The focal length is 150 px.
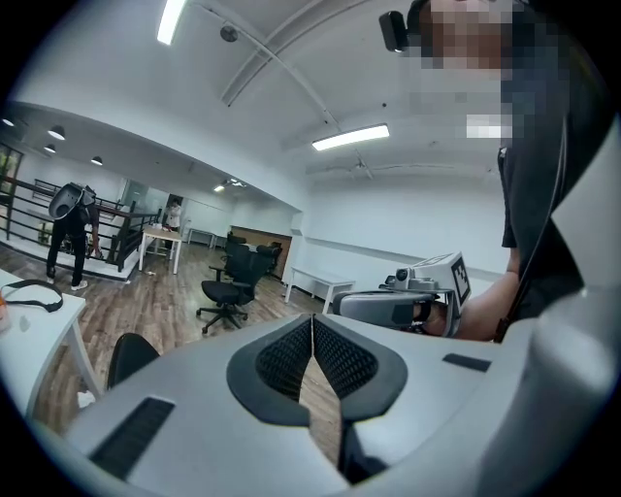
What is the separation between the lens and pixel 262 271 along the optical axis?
180.4 cm

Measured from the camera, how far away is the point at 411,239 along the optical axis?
8.167 feet

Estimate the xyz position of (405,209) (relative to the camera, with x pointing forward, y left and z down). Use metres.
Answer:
(2.619, -1.889, -0.767)

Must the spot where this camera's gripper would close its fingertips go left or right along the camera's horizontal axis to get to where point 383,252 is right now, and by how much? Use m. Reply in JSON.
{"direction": "right", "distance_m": 1.468}

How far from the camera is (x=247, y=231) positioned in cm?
564.0

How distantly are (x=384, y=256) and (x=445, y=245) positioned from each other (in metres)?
1.19

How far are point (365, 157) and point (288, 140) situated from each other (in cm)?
167.3

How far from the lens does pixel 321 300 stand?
348.2 centimetres

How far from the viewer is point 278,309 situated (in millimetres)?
2472

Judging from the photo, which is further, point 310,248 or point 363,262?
point 310,248

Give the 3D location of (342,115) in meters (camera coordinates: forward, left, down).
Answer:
(1.855, -0.486, -2.108)

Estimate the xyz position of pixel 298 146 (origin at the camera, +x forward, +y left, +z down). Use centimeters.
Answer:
(282.7, 29.4, -221.8)

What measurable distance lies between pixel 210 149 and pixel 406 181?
3.81 m

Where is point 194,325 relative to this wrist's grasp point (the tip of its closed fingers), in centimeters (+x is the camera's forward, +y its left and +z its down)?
(117.6, 134.8, 84.9)

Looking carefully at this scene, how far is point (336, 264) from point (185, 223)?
5.90 metres

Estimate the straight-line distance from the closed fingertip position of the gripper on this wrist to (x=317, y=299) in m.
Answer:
3.66

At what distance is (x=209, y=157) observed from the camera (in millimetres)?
1928

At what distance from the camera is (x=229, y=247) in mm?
2626

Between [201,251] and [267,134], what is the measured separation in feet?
15.28

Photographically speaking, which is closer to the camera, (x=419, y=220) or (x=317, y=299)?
(x=419, y=220)

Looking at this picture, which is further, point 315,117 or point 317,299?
point 317,299

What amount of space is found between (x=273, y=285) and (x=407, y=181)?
13.201ft

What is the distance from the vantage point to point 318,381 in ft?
3.49

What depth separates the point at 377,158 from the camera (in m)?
2.58

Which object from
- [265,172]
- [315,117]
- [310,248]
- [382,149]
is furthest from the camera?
[310,248]

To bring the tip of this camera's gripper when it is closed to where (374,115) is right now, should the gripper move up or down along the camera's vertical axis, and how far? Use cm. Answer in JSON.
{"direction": "up", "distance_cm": 205.8}

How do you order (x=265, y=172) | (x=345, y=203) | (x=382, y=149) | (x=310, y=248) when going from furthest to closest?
(x=310, y=248) > (x=345, y=203) > (x=265, y=172) > (x=382, y=149)
